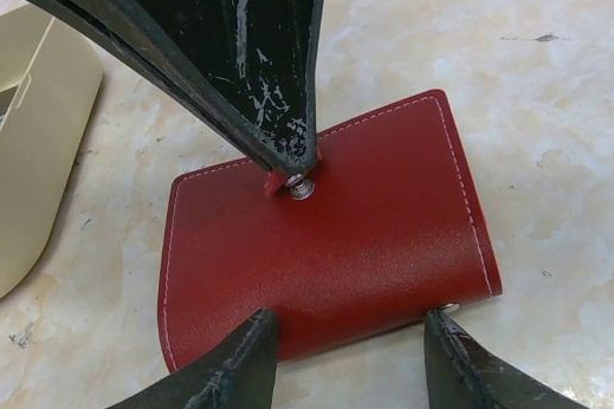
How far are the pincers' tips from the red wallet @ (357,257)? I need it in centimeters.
2.0

